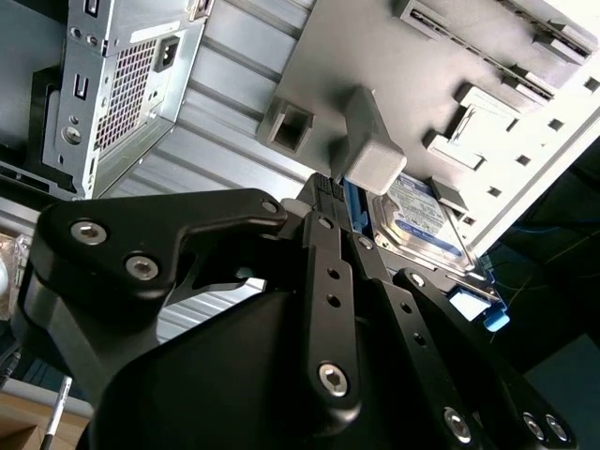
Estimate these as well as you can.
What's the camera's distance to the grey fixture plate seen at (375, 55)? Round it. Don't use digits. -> thirty-one centimetres
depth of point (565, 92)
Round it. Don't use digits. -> thirty-two centimetres
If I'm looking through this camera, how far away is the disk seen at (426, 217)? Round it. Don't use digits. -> thirty centimetres
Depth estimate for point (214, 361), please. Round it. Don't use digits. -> seven centimetres
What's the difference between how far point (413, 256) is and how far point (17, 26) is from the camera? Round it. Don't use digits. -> seven centimetres
